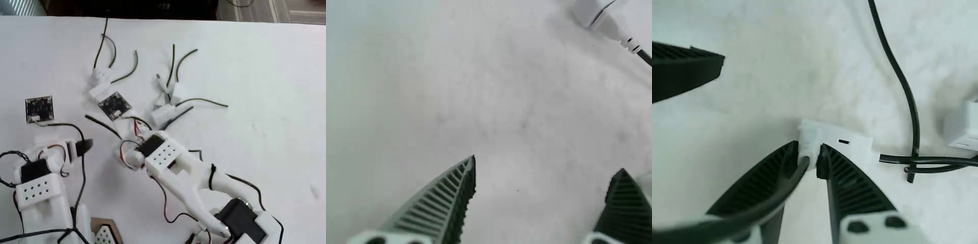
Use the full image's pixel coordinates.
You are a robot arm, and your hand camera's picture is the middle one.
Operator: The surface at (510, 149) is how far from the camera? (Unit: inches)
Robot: Around 7.0 in
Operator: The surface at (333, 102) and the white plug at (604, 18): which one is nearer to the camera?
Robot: The white plug at (604, 18)
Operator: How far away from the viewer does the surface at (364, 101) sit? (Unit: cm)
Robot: Around 19.3 cm
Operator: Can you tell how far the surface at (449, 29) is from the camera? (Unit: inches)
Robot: Around 7.6 in
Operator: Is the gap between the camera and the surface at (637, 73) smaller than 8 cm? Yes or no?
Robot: No
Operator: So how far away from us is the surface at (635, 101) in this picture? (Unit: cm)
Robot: Around 17.2 cm
